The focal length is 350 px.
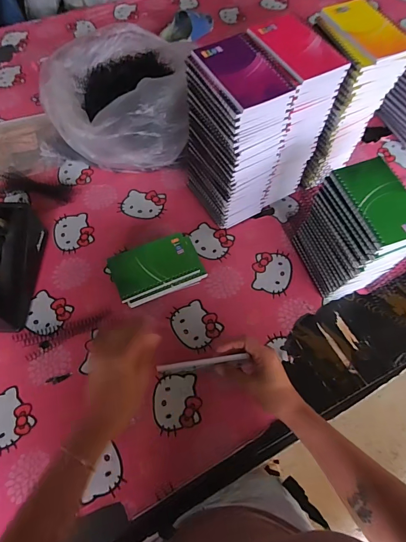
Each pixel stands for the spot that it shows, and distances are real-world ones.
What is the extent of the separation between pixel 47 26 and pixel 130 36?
0.399 meters

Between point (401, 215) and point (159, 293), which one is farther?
point (159, 293)

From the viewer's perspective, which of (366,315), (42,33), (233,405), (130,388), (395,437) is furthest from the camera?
(395,437)

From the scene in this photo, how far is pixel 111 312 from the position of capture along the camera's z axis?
2.024 ft

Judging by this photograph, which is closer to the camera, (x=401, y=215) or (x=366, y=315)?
(x=401, y=215)

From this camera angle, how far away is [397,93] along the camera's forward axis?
780 millimetres

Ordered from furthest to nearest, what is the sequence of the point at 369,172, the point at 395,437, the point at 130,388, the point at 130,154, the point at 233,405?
the point at 395,437 → the point at 130,154 → the point at 233,405 → the point at 369,172 → the point at 130,388

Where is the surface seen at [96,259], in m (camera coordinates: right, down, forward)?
(-0.202, -0.021, 0.662)

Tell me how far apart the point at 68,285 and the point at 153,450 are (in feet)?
1.035

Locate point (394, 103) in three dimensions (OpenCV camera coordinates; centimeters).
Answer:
(43.5, -38.0, 79.7)

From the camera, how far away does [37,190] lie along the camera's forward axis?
736 millimetres

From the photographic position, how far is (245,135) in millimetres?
474

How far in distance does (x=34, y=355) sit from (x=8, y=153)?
50.1 centimetres

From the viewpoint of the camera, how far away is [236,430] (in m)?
0.537

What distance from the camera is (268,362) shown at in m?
0.483

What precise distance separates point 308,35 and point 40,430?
2.298ft

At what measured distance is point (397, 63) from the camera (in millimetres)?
502

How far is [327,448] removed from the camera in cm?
44.9

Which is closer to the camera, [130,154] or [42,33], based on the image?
[130,154]

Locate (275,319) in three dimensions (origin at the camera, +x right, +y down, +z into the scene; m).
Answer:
(0.127, 0.084, 0.615)

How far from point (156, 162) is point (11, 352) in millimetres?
445

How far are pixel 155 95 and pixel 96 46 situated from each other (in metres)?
0.326

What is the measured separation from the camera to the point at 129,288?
1.803 ft
